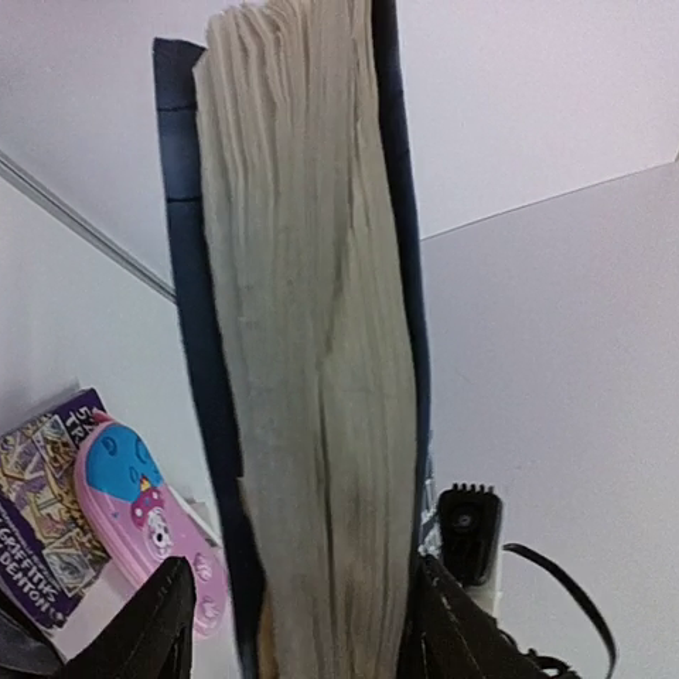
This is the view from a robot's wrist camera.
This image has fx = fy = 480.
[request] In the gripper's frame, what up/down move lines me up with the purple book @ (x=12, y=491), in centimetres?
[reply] 13.2 centimetres down.
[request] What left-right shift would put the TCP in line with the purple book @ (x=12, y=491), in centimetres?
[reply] 20.3 centimetres left.
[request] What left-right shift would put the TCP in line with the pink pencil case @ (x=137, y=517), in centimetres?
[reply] 13.5 centimetres left.
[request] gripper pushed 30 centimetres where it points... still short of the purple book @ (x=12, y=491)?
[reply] No.
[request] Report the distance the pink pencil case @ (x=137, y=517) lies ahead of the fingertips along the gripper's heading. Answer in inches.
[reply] 7.4 inches.
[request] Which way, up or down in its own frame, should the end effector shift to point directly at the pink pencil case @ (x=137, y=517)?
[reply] Down.
